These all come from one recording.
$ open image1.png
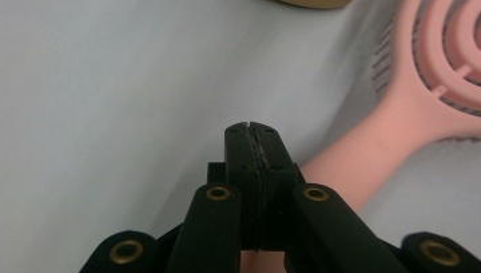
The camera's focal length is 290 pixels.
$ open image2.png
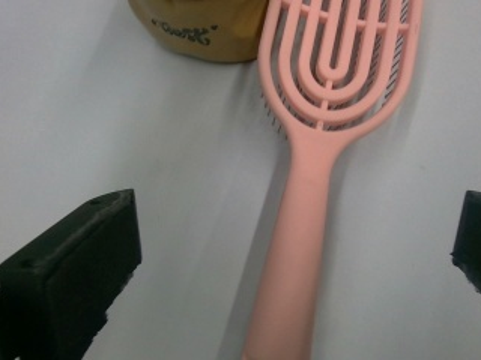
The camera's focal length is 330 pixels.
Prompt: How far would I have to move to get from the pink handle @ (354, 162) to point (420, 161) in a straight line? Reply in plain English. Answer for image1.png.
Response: From the pink handle @ (354, 162) to point (420, 161) it is 3.9 centimetres.

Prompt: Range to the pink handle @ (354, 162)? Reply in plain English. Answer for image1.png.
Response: Looking through the camera, the pink handle @ (354, 162) is about 10.7 centimetres away.

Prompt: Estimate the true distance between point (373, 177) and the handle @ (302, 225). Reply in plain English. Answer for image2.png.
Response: The distance from point (373, 177) to the handle @ (302, 225) is 5.5 centimetres.

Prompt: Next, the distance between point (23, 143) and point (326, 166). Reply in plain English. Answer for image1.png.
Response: Between point (23, 143) and point (326, 166), the distance is 15.8 centimetres.

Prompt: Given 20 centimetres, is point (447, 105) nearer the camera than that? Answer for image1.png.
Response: yes

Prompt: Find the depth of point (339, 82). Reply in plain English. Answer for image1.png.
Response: Point (339, 82) is at a depth of 13.8 centimetres.

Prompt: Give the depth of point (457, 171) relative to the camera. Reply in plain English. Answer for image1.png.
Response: The depth of point (457, 171) is 12.3 centimetres.

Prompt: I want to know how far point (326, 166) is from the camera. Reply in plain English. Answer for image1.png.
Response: The distance from the camera to point (326, 166) comes out to 10.7 centimetres.

